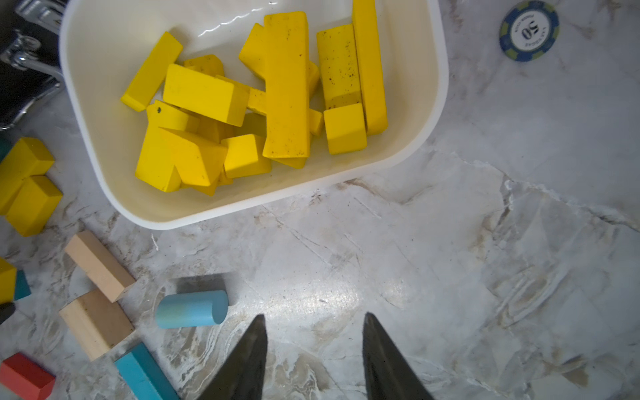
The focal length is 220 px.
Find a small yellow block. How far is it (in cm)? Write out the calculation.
Position in the image: (343, 118)
Endpoints: (326, 131), (364, 126)
Size in pixels = sqrt((364 - 326)^2 + (131 - 126)^2) = 38 px
Physical size ≈ 2.9 cm
Distance from the camera = focal length * physical size / size in pixels = 220 * 2.9 / 38 = 16.8 cm
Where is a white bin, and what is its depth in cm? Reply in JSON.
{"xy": [112, 31], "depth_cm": 16.8}
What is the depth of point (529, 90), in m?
0.180
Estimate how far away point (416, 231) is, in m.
0.204
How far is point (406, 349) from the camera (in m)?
0.219
